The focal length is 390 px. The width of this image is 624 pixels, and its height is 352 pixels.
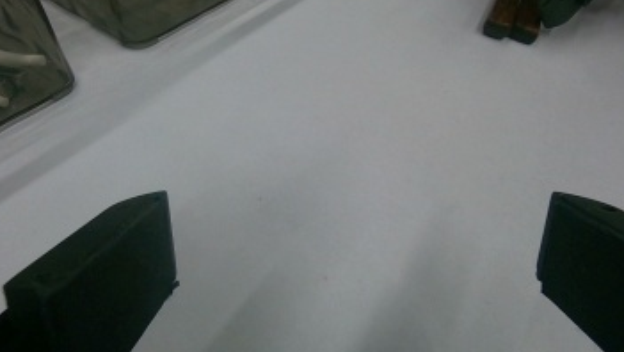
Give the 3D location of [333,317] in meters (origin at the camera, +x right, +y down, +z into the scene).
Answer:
(0.007, 0.047, 0.126)

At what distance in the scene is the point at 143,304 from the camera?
0.256 ft

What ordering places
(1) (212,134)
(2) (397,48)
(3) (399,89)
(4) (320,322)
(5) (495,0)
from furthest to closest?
(5) (495,0) > (2) (397,48) > (3) (399,89) > (1) (212,134) > (4) (320,322)

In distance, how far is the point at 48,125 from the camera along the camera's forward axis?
162mm

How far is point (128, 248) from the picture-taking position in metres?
0.07

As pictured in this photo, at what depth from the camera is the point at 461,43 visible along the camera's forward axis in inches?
9.12

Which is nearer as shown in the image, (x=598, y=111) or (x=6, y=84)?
(x=6, y=84)

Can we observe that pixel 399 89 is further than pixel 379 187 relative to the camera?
Yes

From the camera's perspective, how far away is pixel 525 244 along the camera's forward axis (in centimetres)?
15.0

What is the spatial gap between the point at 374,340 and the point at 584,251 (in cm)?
7.1

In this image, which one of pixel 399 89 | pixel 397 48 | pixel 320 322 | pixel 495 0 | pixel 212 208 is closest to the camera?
pixel 320 322

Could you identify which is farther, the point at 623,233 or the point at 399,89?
the point at 399,89

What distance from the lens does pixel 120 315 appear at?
71mm

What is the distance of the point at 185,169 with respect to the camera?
6.13 inches

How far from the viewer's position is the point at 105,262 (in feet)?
0.22

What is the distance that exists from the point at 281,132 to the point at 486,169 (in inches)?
3.68

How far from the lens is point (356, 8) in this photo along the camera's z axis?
24.3cm

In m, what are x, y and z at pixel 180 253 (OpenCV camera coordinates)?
(-0.045, 0.027, 0.134)

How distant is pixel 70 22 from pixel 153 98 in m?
0.07

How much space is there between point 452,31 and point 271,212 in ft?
0.57

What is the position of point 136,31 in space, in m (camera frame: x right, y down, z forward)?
(-0.086, -0.071, 0.190)

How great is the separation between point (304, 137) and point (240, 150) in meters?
0.03

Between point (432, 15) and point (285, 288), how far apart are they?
0.20 meters
